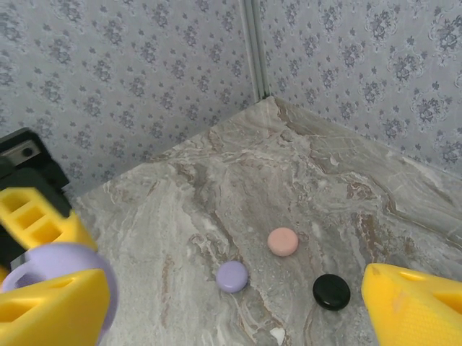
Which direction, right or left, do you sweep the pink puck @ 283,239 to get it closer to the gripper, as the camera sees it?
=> Left
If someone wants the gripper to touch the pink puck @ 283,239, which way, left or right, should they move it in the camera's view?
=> Right
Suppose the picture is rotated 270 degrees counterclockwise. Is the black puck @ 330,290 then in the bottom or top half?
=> Bottom
